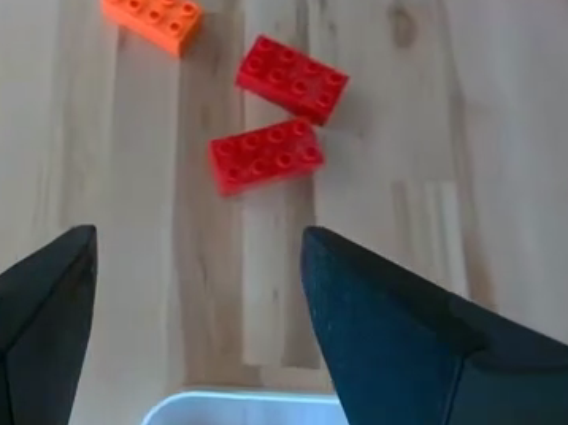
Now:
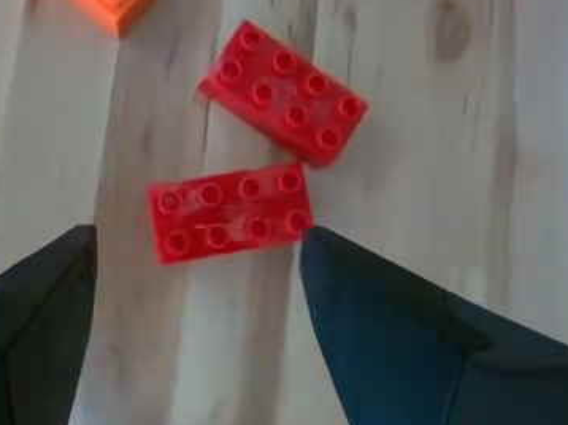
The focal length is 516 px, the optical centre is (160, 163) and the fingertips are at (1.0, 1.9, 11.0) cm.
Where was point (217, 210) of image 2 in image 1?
[257, 151]
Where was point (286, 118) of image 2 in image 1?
[294, 89]
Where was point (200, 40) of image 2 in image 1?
[233, 54]
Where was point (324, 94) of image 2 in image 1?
[317, 72]
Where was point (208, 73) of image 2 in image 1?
[240, 70]
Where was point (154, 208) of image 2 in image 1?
[216, 154]
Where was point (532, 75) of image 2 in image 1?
[467, 51]
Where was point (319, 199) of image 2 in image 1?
[326, 145]
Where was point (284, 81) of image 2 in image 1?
[290, 67]
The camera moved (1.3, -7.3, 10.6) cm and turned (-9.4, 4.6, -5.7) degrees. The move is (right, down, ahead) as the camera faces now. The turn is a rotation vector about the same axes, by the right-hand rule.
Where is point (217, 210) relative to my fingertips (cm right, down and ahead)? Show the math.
Same point in image 1: (257, 151)
Lens distortion: small
Without the rotation = (257, 151) rotated by (9.4, -4.6, 5.7) degrees = (221, 74)
Parallax in y = 74 - 210 = -136 px
Pixels from centre = 74 - 163 = -89 px
Depth = (focal length * move down - pixels from centre * move ahead) / parallax = (516 * (-7.3) - (-89) * 10.6) / (-136) = (-3766.8 - (-943.4)) / (-136) = -2823.4 / (-136) = 20.8 cm
Right of the camera = (x - centre x) * depth / focal length = (217 - 160) * 20.8 / 516 = 2.3 cm
Down from the camera = (y - centre y) * depth / focal length = (210 - 163) * 20.8 / 516 = 1.9 cm
Offset = (right, down, depth) - fingertips = (2.3, 1.9, 20.8) - (1.0, 1.9, 11.0) = (1.3, 0.0, 9.8) cm
Between the fingers? no
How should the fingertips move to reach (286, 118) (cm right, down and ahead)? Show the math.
Same point in image 1: (294, 89)
Lens distortion: small
Without the rotation = (294, 89) rotated by (9.4, -4.6, 5.7) degrees = (266, 14)
Parallax in y = 14 - 118 = -104 px
Pixels from centre = 14 - 163 = -149 px
Depth = (focal length * move down - pixels from centre * move ahead) / parallax = (516 * (-7.3) - (-149) * 10.6) / (-104) = (-3766.8 - (-1579.4)) / (-104) = -2187.4 / (-104) = 21.0 cm
Right of the camera = (x - centre x) * depth / focal length = (286 - 160) * 21.0 / 516 = 5.1 cm
Down from the camera = (y - centre y) * depth / focal length = (118 - 163) * 21.0 / 516 = -1.8 cm
Offset = (right, down, depth) - fingertips = (5.1, -1.8, 21.0) - (1.0, 1.9, 11.0) = (4.1, -3.7, 10.0) cm
Between the fingers? no
